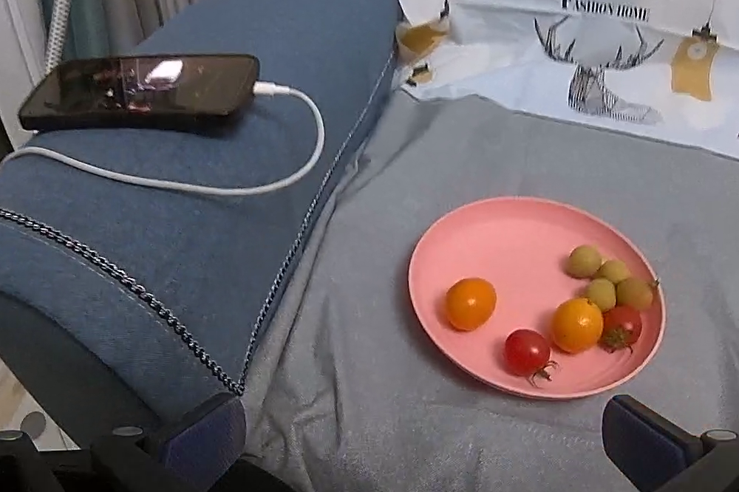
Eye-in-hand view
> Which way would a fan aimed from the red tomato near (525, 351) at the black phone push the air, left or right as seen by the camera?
left
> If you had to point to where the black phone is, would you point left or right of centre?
left
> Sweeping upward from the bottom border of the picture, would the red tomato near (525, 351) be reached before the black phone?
yes
